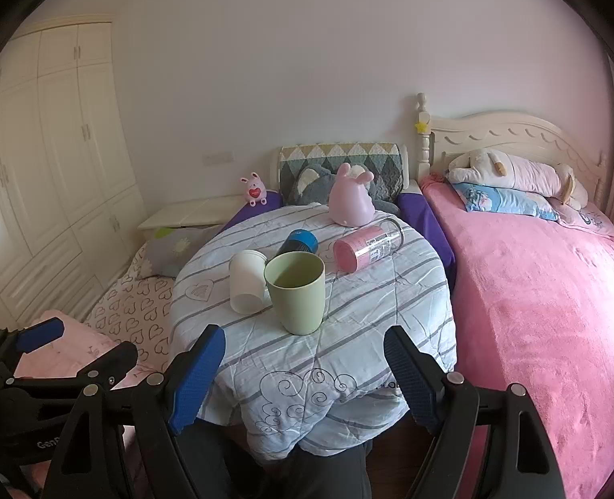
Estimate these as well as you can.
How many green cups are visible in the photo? One
If I'm looking through this camera, how far away is the pale striped quilt at [348, 323]? Round it. It's 14 in away.
what depth is the surface at [351, 349] at
Round it. Looks like 12 in.
Range to the surface at [174, 331]? Round it. It's about 15 in away.
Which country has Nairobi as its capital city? Nairobi is the capital city of Kenya.
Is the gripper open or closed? Open
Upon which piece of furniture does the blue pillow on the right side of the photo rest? The pink-covered bed
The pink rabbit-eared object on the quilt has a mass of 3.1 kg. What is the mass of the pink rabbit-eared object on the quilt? 3.1 kg
So how far away from us is the surface at [360, 373] in this picture? Round it. 11 in from the camera.
